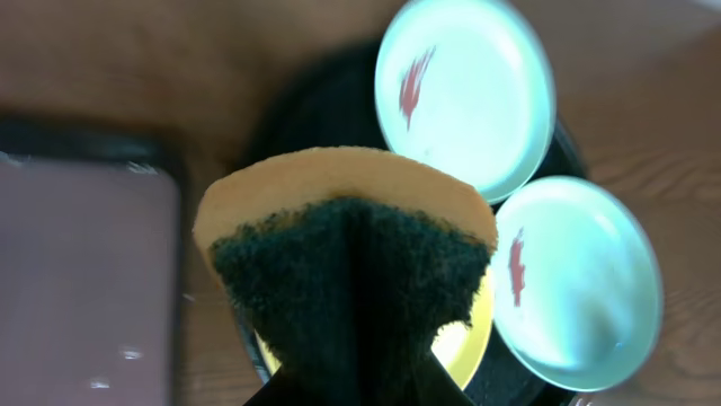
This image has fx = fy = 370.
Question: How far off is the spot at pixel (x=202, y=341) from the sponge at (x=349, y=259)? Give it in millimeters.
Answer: 207 millimetres

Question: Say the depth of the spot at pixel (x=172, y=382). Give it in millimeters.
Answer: 220 millimetres

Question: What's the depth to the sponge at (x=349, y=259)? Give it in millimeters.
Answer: 68 millimetres

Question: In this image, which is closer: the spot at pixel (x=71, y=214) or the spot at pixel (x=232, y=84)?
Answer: the spot at pixel (x=71, y=214)

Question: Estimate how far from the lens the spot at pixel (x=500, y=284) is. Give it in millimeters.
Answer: 316 millimetres

